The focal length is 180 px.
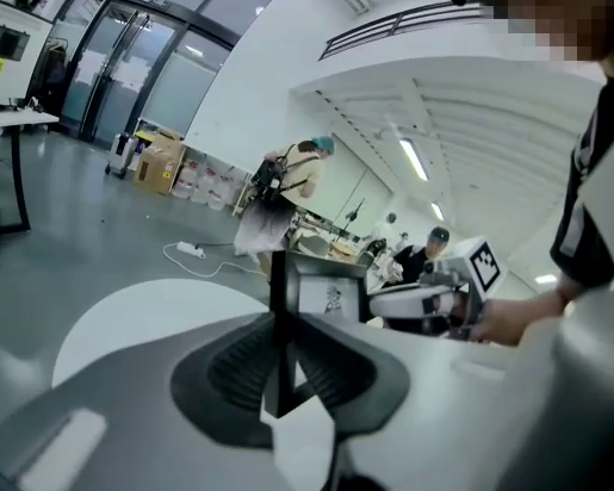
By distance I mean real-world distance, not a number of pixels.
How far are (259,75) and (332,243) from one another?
11.993ft

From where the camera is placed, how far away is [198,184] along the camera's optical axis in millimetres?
2230

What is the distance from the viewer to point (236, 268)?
1659mm

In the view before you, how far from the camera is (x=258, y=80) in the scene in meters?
2.168

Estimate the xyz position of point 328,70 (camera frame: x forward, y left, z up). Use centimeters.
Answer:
(172.8, -35.8, 225.8)

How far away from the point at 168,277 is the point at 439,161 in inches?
162.31

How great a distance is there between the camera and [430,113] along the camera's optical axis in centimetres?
174.6

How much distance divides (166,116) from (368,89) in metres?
3.235

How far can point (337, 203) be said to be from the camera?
4888 millimetres

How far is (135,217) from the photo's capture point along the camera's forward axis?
1.253m

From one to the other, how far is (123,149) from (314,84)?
109.39 inches

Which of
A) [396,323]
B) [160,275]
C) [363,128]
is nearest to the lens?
[396,323]

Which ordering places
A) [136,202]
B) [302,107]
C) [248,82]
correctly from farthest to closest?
[302,107]
[248,82]
[136,202]

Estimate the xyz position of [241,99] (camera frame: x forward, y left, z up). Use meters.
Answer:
(2.232, 1.019, 2.378)

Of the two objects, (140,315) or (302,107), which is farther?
(302,107)

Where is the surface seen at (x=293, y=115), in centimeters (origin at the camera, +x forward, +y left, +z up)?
(282.6, 19.0, 242.5)

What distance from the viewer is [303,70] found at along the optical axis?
2297mm

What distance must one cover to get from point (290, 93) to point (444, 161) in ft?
9.805

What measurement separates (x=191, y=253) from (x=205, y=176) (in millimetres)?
1421

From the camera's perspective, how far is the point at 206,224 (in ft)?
6.569

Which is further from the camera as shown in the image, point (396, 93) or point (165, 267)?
point (396, 93)

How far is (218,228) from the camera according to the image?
2103mm

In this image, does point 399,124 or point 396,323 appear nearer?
point 396,323
